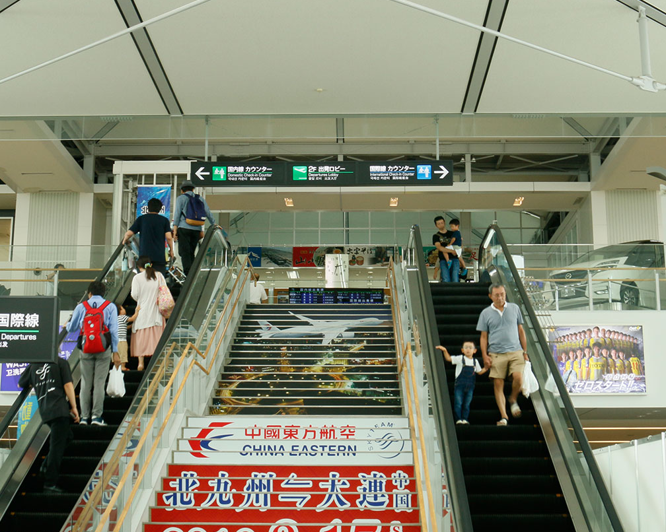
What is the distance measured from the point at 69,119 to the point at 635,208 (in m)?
16.4

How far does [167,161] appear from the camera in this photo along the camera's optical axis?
17934 millimetres

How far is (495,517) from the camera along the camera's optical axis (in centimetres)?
706

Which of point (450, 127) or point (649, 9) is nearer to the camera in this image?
point (649, 9)

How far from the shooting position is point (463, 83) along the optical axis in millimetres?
8539

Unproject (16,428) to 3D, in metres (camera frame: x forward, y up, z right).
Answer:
(7.96, -1.53, -2.98)

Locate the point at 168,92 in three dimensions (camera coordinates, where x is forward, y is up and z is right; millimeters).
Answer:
(8864, 1834, -1742)

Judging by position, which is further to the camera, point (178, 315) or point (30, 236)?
point (30, 236)

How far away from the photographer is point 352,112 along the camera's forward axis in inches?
369

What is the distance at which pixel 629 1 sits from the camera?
22.6 feet

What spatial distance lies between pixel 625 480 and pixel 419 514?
2417 millimetres

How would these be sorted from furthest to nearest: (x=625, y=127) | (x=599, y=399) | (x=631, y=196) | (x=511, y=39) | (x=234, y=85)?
(x=631, y=196)
(x=599, y=399)
(x=625, y=127)
(x=234, y=85)
(x=511, y=39)

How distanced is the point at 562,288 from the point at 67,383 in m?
8.64

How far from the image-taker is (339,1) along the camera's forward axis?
702cm

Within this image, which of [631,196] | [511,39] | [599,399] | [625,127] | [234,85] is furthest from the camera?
[631,196]

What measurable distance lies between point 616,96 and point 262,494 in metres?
5.44

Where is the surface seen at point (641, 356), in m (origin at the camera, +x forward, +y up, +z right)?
(13.24, -1.43, 4.91)

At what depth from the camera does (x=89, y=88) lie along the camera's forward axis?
876cm

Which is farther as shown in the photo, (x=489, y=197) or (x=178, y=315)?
(x=489, y=197)

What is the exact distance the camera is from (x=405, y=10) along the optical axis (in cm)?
714

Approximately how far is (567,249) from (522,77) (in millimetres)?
6361

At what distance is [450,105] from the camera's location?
29.7 feet

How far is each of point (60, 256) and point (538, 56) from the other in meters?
9.65
